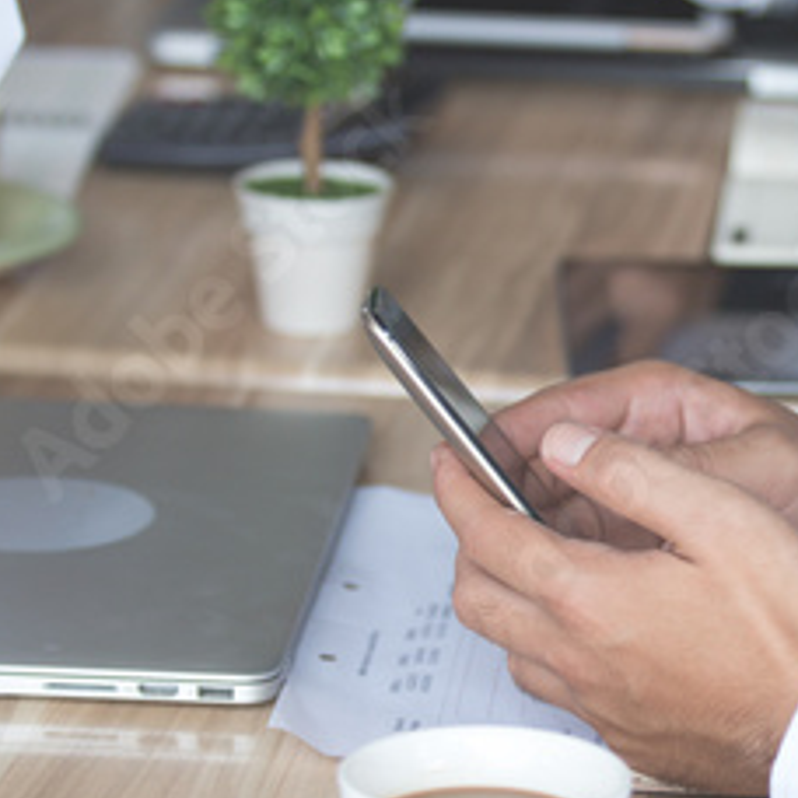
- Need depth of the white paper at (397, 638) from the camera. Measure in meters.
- 1.23 meters
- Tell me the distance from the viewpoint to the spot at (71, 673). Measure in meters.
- 1.16 meters
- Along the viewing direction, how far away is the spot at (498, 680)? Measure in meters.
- 1.20 meters
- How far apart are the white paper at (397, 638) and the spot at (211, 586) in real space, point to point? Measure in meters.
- 0.07 meters
